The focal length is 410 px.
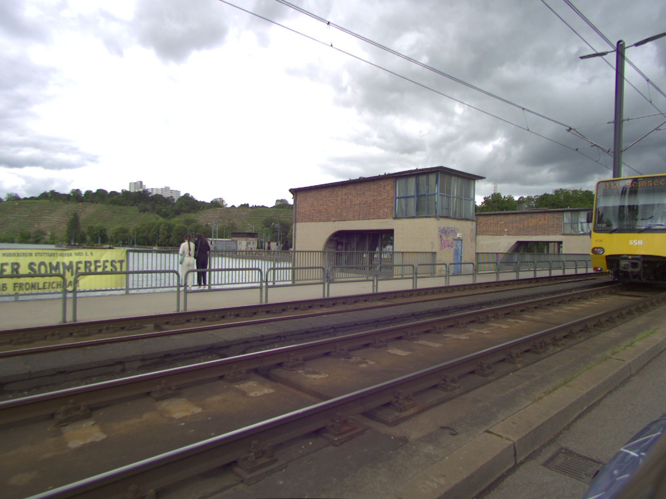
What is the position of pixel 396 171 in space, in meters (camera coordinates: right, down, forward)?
(3.51, -4.17, 23.21)

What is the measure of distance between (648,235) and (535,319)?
7979 mm

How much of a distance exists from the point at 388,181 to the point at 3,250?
742 inches

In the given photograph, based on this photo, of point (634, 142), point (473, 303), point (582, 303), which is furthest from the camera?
point (634, 142)

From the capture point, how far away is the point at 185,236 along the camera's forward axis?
1168 cm

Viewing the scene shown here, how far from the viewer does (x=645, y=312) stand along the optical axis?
961 centimetres

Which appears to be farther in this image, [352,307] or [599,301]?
[599,301]

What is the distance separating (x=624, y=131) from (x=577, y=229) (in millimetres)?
27309

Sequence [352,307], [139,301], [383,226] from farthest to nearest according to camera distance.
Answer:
[383,226] → [139,301] → [352,307]

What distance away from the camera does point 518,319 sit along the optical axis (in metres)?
8.05

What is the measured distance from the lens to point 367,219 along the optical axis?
25105 mm

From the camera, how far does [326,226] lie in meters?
27.7

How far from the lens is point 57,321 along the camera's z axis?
7.31 meters

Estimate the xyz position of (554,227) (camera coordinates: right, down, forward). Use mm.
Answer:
(22255, -2142, 43491)

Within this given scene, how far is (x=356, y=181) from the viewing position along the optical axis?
2572 centimetres

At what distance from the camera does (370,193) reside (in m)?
25.0

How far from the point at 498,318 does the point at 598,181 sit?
29.7 feet

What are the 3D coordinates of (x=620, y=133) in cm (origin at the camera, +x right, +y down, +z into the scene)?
(1183, -463, 1796)

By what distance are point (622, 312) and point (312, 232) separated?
2128cm

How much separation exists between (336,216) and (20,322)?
69.0 ft

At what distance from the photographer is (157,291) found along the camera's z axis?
456 inches

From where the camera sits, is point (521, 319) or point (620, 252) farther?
point (620, 252)

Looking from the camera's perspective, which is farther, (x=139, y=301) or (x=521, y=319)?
(x=139, y=301)
